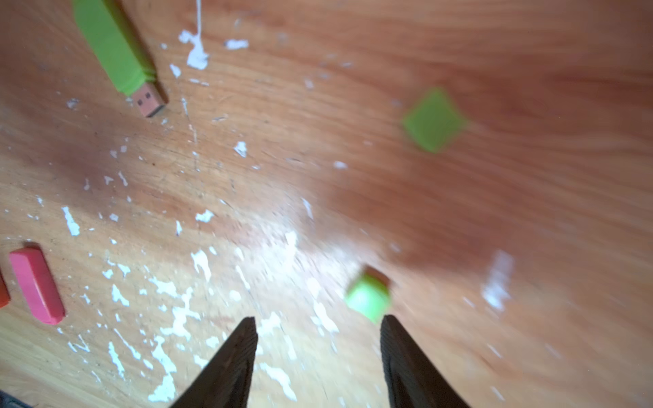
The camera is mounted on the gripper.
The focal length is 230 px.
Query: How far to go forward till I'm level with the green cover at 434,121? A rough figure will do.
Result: 3 cm
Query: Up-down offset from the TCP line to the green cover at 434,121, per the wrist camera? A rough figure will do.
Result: Up: 7 cm
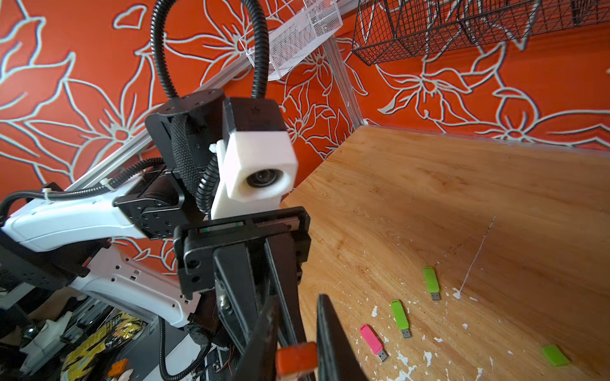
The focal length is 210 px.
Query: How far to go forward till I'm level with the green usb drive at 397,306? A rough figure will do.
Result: 19 cm
